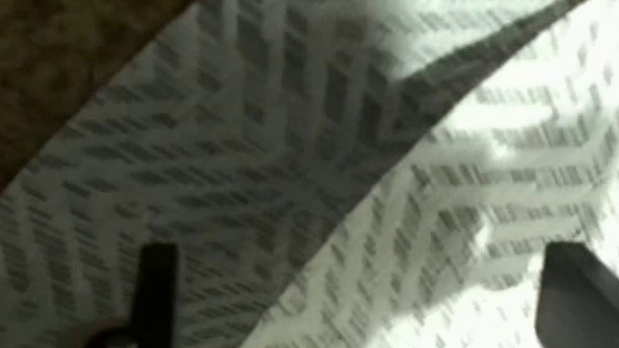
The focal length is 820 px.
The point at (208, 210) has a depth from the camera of 18.1 cm.
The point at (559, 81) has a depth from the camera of 17.2 cm.
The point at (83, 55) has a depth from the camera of 15.8 cm.
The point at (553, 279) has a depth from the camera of 16.3 cm.
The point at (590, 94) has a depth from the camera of 17.7 cm.
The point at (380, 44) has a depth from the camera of 16.1 cm.
